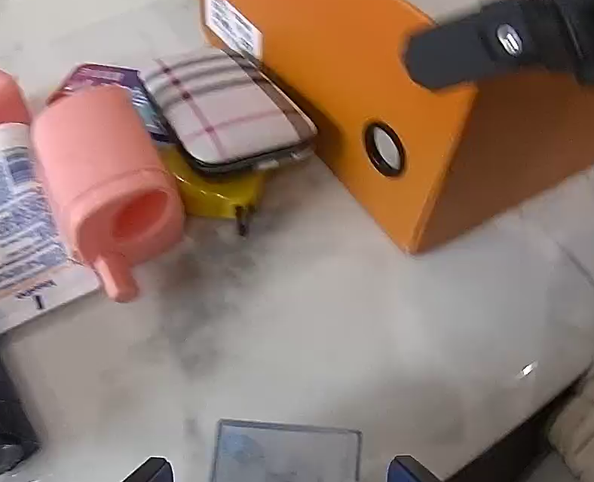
- What's the distance to the white tube at (14, 224) from the camera position?
- 250 mm
- Estimate the camera's range to the orange box at (323, 21).
- 241 mm
- What distance is the yellow tape measure at (218, 190) from the camera at?
- 261 mm
